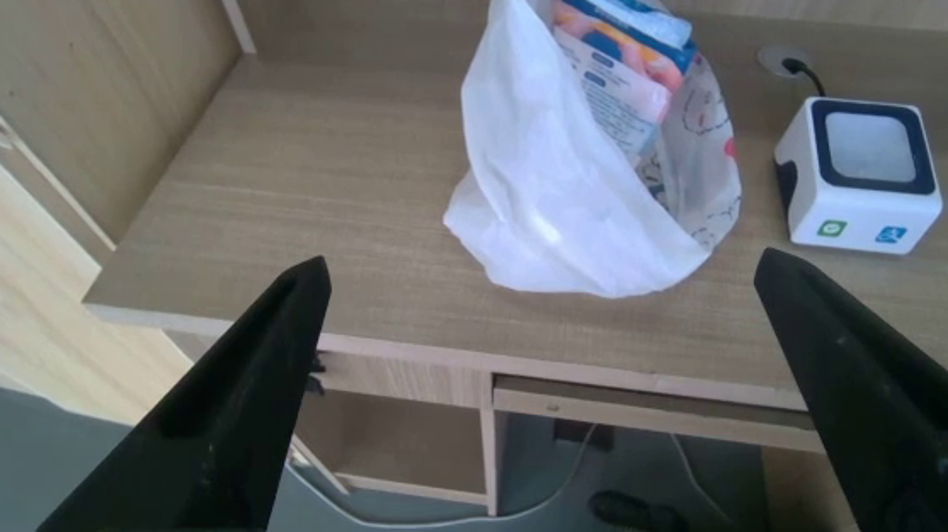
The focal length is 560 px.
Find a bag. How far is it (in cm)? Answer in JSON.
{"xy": [559, 218], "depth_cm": 37.8}
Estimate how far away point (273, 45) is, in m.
0.599
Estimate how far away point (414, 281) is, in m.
0.428
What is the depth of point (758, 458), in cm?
103.7
